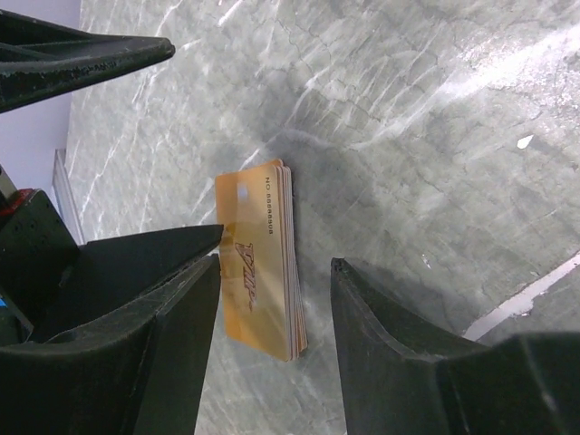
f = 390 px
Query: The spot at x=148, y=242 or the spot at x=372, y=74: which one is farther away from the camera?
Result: the spot at x=148, y=242
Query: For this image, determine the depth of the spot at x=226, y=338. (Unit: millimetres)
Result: about 230mm
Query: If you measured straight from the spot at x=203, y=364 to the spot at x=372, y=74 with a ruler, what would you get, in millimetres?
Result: about 111mm
